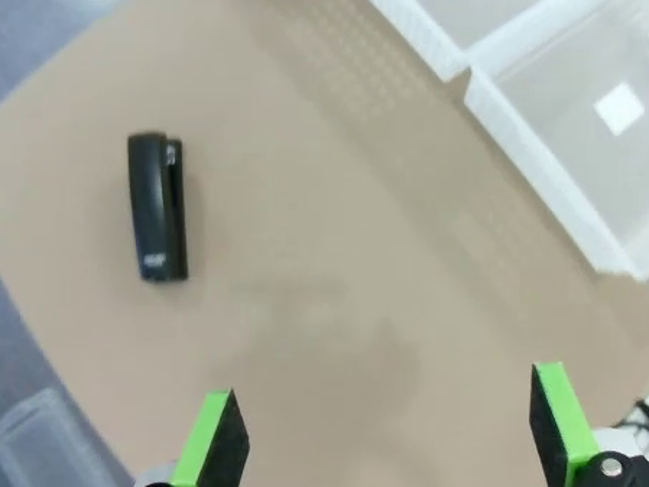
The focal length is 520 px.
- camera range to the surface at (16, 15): 145.2 cm
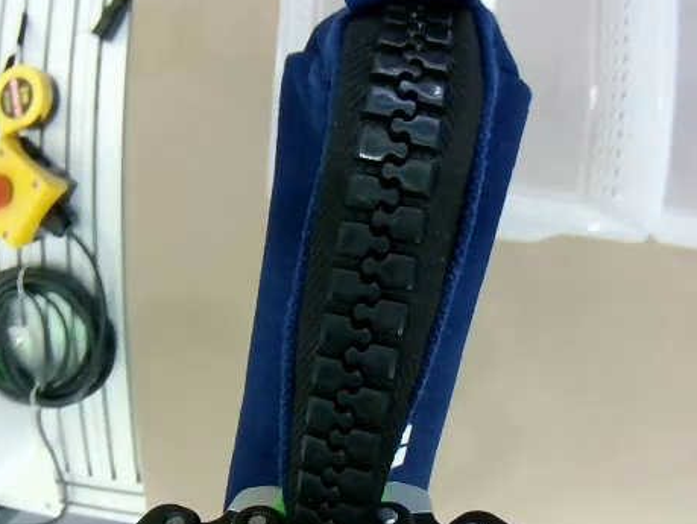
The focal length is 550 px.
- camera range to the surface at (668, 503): 40.6 cm
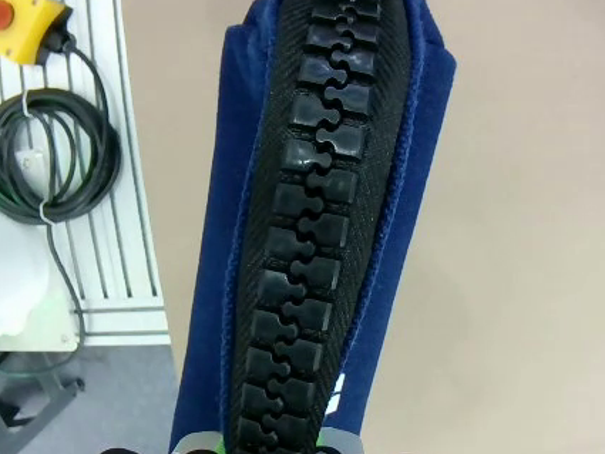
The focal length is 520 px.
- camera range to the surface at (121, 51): 48.7 cm
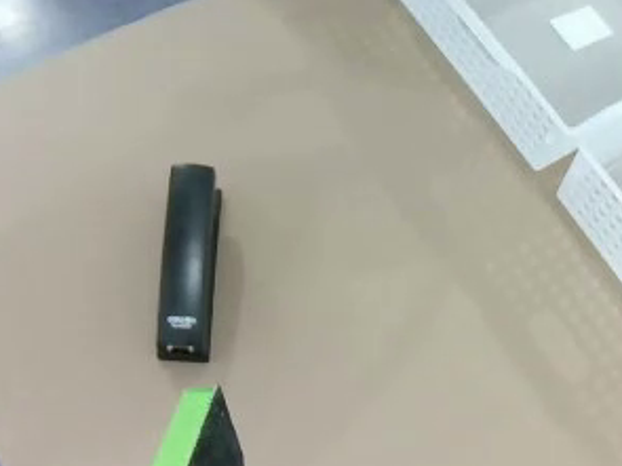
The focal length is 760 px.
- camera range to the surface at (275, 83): 56.3 cm
